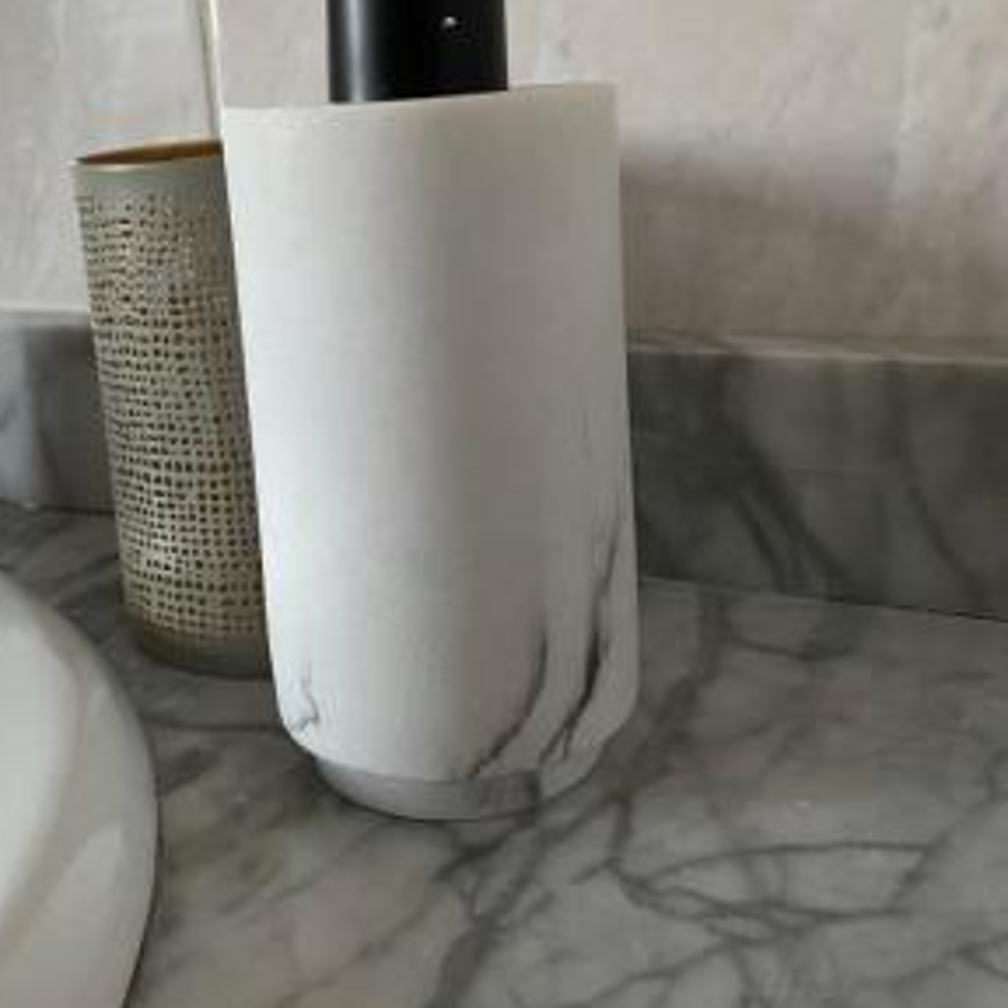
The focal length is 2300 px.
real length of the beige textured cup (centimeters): 11
